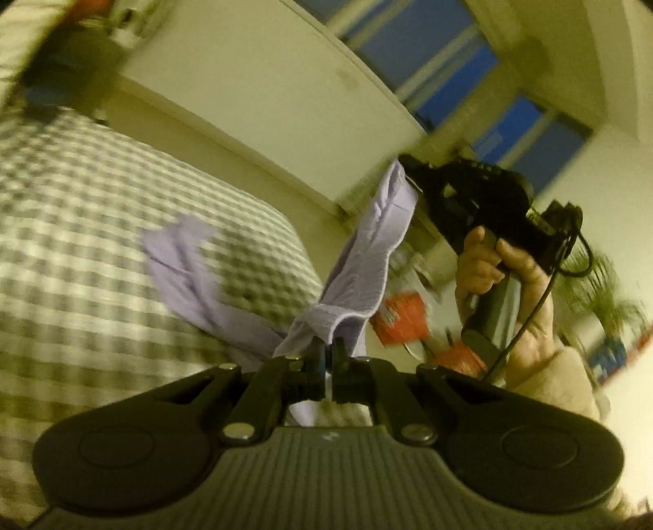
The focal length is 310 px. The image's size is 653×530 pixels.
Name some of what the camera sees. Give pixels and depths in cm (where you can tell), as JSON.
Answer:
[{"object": "grey-and-white checked cover", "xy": [82, 245], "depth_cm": 21.1}, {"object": "lilac garment", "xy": [367, 245]}, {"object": "checked bed", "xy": [82, 204], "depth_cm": 23.7}]

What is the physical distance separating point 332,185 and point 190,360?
7.203 feet

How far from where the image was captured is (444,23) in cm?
153.2

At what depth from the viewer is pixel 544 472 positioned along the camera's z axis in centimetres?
3.8

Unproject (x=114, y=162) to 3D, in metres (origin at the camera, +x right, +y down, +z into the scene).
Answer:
(-0.291, -0.148, 0.320)

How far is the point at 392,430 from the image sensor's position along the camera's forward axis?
59 millimetres

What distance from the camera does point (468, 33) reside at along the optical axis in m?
1.602

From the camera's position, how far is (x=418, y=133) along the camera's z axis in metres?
2.169

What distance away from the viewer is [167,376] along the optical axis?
207 mm

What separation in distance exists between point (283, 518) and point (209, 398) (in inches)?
1.62

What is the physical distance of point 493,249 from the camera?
0.237 metres

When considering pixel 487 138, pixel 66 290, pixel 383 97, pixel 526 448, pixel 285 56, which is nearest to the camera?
pixel 526 448

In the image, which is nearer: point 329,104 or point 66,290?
point 66,290

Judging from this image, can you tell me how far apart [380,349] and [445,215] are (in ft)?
3.994

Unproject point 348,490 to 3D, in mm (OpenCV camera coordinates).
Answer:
(4, 39, 43)

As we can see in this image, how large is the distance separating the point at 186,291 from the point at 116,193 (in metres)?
0.156

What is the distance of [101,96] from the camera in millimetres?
1053

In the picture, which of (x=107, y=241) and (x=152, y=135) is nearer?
(x=107, y=241)
